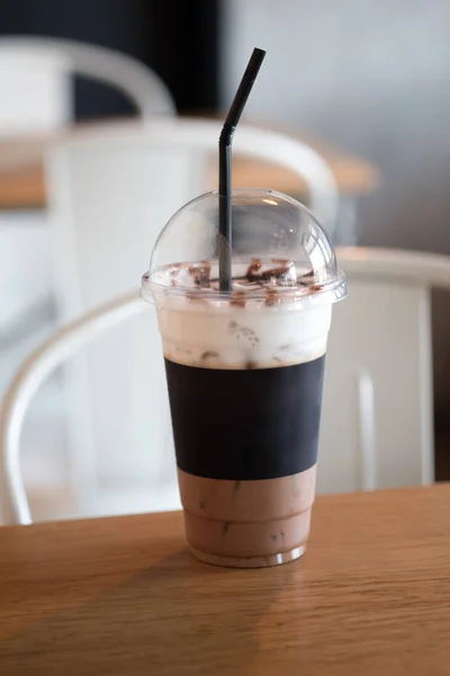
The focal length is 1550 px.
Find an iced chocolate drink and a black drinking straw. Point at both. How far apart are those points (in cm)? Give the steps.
Iced chocolate drink: pixel (244, 394), depth ~ 75.6 cm
Black drinking straw: pixel (227, 169), depth ~ 75.7 cm
Offset in the image plane ~ 11.0 cm
Depth offset = 75.7 - 75.6 = 0.1 cm
Straight-line distance = sqrt(offset in the image plane**2 + depth offset**2) = sqrt(11.0**2 + 0.1**2) = 11.0 cm
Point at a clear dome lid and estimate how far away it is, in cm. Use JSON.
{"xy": [257, 251], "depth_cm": 79.4}
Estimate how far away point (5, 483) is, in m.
0.932
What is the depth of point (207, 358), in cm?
75.7
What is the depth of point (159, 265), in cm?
79.7
